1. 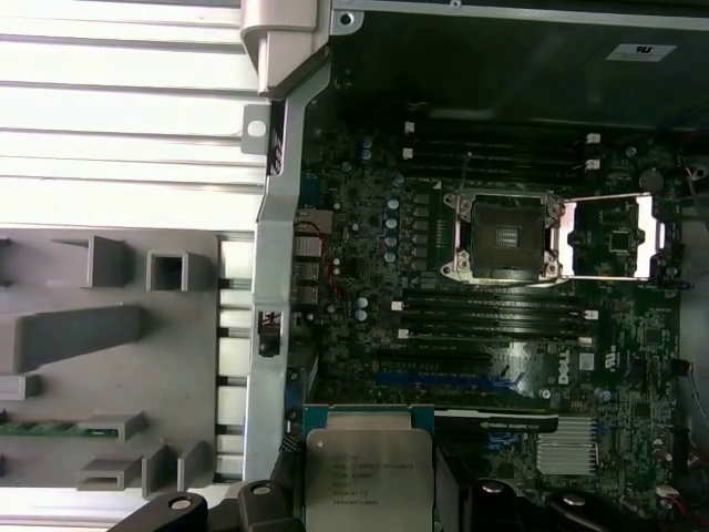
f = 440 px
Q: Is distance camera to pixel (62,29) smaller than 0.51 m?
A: Yep
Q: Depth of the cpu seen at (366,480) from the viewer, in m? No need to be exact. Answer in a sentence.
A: The scene depth at the cpu seen at (366,480) is 0.14 m.
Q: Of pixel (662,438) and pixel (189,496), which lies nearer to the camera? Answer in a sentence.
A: Of pixel (662,438) and pixel (189,496), the shallower in depth is pixel (189,496).
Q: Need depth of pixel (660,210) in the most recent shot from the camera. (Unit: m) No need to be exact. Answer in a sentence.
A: From where the picture was taken, pixel (660,210) in the most recent shot is about 0.35 m away.
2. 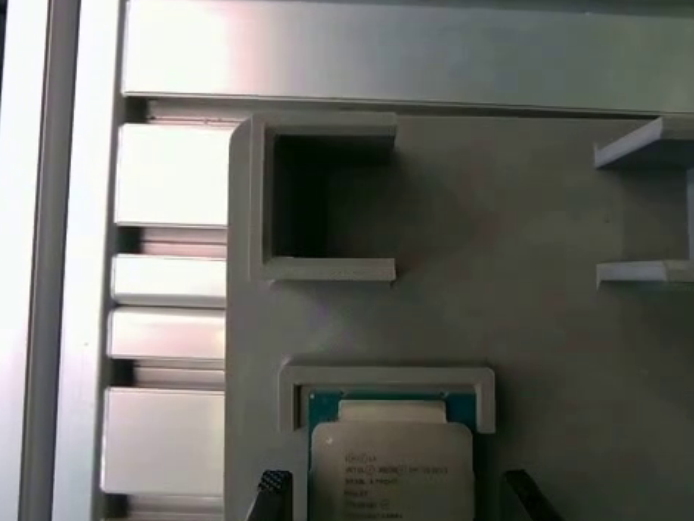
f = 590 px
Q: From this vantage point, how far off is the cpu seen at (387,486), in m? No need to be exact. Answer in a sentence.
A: The picture puts the cpu seen at (387,486) at a depth of 0.15 m.
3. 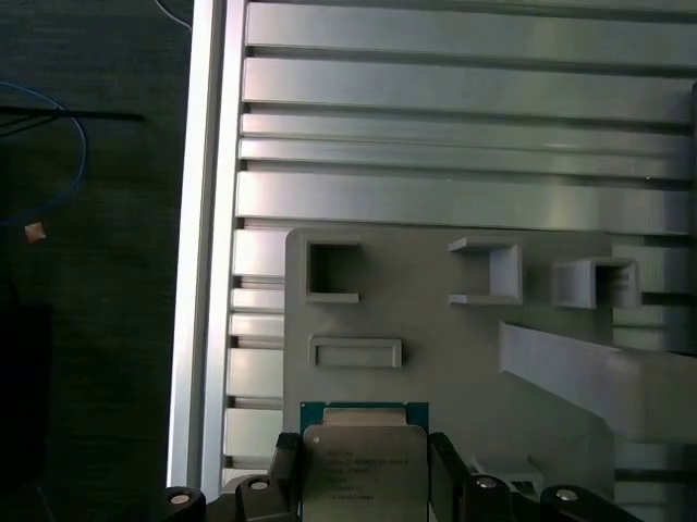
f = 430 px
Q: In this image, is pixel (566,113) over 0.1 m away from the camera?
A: Yep
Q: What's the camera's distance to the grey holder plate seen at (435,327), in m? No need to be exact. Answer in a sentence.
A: The picture puts the grey holder plate seen at (435,327) at a depth of 0.28 m.
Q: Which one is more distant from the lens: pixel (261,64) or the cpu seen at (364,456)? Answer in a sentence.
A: When pixel (261,64) and the cpu seen at (364,456) are compared by camera distance, the farther is pixel (261,64).
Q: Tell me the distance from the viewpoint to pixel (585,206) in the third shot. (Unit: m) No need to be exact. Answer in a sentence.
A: Relative to the camera, pixel (585,206) in the third shot sits at a depth of 0.29 m.
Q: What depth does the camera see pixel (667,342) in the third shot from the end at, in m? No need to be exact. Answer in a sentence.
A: The camera sees pixel (667,342) in the third shot from the end at a depth of 0.35 m.
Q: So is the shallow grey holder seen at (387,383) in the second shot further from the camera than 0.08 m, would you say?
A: Yep
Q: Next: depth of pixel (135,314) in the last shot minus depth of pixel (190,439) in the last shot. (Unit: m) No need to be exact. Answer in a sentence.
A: Relative to pixel (190,439) in the last shot, pixel (135,314) in the last shot is further back by 0.83 m.
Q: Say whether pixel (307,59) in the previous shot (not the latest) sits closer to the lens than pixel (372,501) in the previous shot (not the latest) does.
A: Nope
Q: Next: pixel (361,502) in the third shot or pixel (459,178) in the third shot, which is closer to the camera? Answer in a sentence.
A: Of pixel (361,502) in the third shot and pixel (459,178) in the third shot, the one in front from the camera's view is pixel (361,502) in the third shot.
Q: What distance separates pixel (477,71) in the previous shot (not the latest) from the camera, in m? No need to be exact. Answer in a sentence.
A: Pixel (477,71) in the previous shot (not the latest) appears at a camera distance of 0.17 m.
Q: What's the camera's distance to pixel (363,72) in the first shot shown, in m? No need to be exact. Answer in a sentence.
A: Pixel (363,72) in the first shot shown has a depth from the camera of 0.28 m.
